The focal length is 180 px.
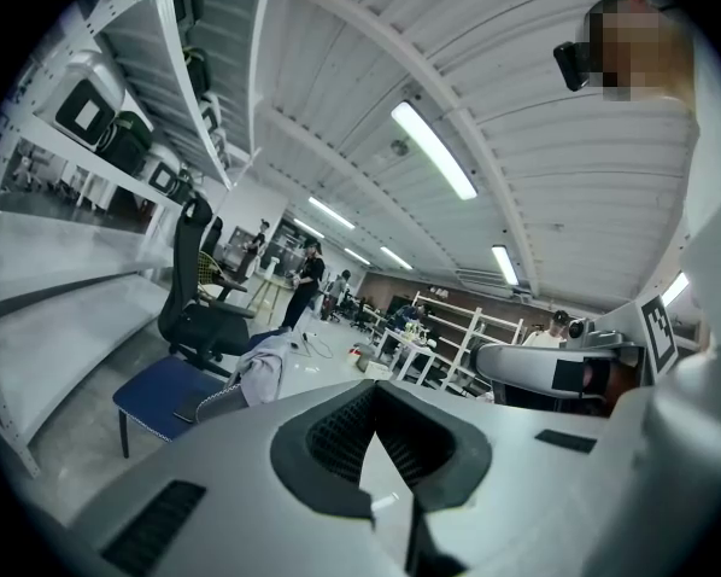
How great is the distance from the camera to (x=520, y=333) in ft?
9.699

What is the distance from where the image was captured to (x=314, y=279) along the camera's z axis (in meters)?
2.594

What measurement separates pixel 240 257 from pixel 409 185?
15.511ft

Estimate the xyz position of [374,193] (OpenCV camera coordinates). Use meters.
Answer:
(0.231, -1.679, 3.015)

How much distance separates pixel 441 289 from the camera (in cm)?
472.5

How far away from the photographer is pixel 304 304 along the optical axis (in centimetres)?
263.7

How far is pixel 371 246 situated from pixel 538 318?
176.78 inches

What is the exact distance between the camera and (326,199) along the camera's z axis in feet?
14.428

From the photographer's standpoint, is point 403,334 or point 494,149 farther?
point 403,334

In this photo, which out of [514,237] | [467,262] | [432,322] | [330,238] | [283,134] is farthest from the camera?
[330,238]

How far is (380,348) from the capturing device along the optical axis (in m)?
3.198

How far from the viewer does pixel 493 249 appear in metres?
2.287

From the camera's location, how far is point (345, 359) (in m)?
2.871

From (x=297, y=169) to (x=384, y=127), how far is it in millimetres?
2572

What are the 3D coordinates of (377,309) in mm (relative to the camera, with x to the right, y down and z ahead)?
(484, 588, 5017)

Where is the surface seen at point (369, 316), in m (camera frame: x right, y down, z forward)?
(0.258, 0.819, 5.206)

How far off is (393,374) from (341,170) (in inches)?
140.33

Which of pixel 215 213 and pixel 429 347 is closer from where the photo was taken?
pixel 215 213

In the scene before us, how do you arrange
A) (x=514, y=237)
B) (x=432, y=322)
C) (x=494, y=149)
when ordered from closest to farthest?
1. (x=494, y=149)
2. (x=514, y=237)
3. (x=432, y=322)

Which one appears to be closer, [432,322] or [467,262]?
[467,262]

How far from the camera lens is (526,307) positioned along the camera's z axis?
10.480ft

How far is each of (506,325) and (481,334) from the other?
59.5cm

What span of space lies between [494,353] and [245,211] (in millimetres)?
5933
